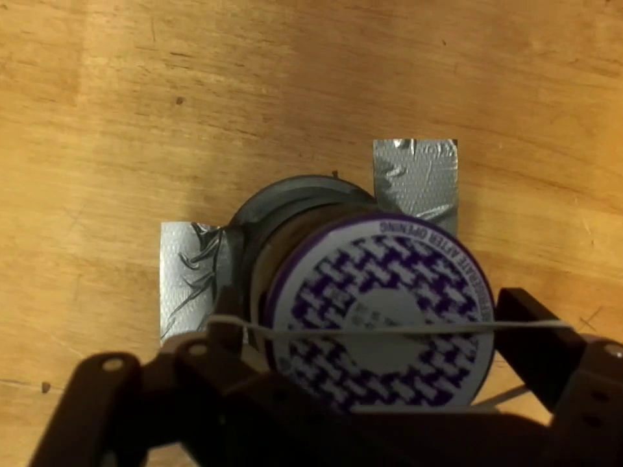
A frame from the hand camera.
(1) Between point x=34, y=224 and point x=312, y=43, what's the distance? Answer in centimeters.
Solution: ~17.8 centimeters
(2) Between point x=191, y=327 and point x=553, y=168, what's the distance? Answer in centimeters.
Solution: ~22.6 centimeters
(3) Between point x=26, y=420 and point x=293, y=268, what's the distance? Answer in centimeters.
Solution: ~21.0 centimeters
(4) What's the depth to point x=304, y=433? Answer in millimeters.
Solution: ~80 millimeters
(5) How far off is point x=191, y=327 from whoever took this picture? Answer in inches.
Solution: ~10.1 inches
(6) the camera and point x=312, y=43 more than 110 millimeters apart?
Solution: yes
